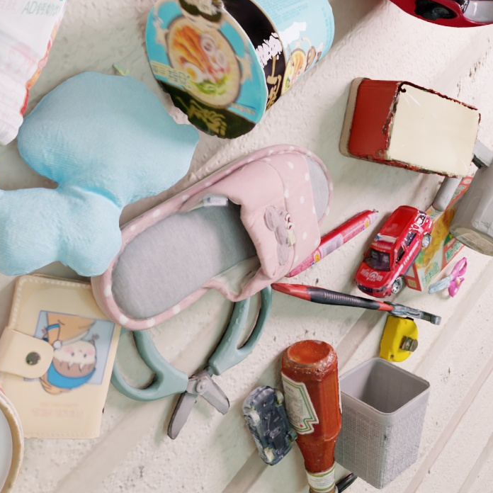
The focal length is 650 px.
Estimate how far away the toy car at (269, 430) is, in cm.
66.3
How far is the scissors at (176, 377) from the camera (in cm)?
57.6
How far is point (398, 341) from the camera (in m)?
0.807
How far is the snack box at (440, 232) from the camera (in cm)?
83.8
